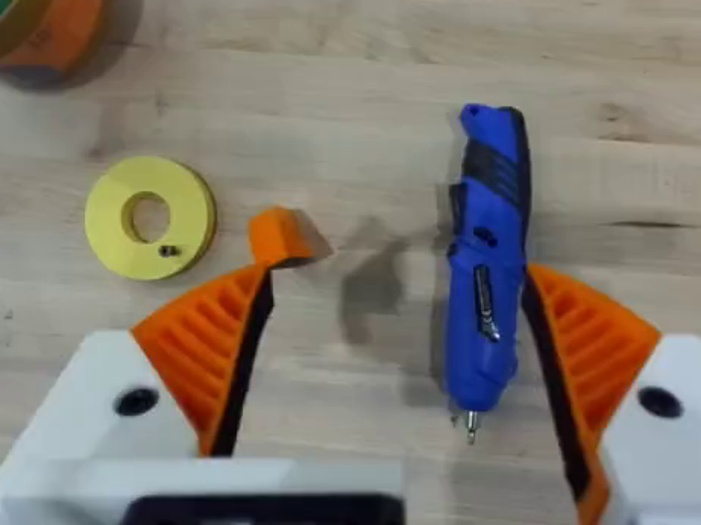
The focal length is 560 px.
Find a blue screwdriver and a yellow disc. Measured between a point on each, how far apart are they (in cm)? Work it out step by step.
Blue screwdriver: at (492, 190), depth ~ 36.4 cm
Yellow disc: at (141, 260), depth ~ 39.5 cm
Difference across the image ~ 24.8 cm
Depth difference = 39.5 - 36.4 = 3.1 cm
Total distance = sqrt(difference across the image**2 + depth difference**2) = sqrt(24.8**2 + 3.1**2) = 25.0 cm
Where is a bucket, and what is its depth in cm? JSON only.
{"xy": [34, 46], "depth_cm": 34.9}
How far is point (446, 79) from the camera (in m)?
0.404
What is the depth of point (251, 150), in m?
0.409
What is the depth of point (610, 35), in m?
0.400
